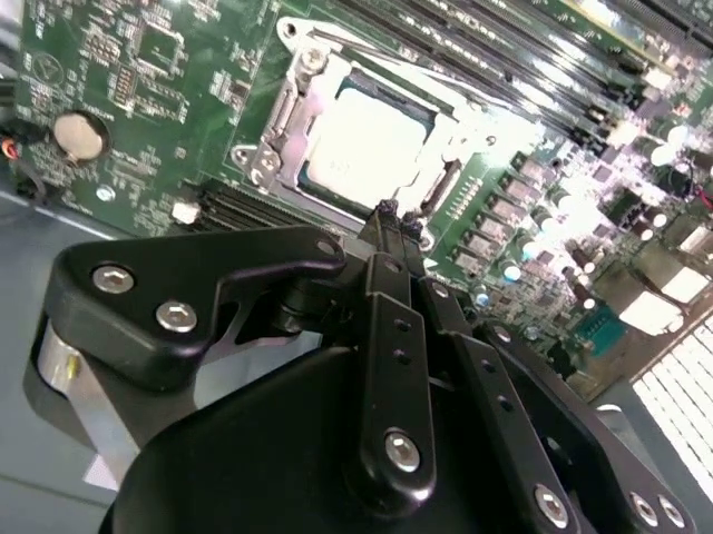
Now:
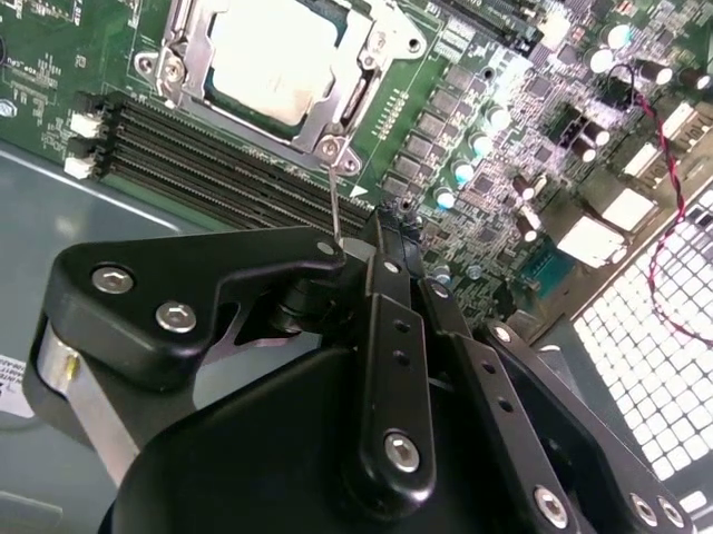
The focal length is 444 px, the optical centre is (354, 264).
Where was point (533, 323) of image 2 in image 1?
[589, 382]
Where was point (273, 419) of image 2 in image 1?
on the gripper
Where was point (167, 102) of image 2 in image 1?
[259, 188]
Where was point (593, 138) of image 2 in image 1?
[650, 220]
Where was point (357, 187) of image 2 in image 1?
[428, 260]
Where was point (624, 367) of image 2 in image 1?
[693, 434]
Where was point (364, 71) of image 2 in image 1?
[446, 163]
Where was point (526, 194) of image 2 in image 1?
[587, 267]
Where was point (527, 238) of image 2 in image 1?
[586, 306]
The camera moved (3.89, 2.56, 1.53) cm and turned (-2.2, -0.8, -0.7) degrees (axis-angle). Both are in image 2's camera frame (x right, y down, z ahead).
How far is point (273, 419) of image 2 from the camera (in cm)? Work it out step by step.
In image 1: it moves with the camera, so can't triangulate
Depth by eye ~ 6.7 cm
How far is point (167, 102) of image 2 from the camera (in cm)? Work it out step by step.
In image 1: (259, 188)
Lens distortion: small
Corrected for the turn = (259, 188) rotated by (2.2, 0.8, 0.7) degrees = (266, 169)
Parallax in x = 266 - 167 = 99 px
Pixels from centre = 266 - 354 = -88 px
Depth = (focal length * move right - pixels from centre * move ahead) / parallax = (444 * 3.89 - (-88) * 1.53) / 99 = (1727.16 - (-134.64)) / 99 = 1861.8 / 99 = 18.8 cm
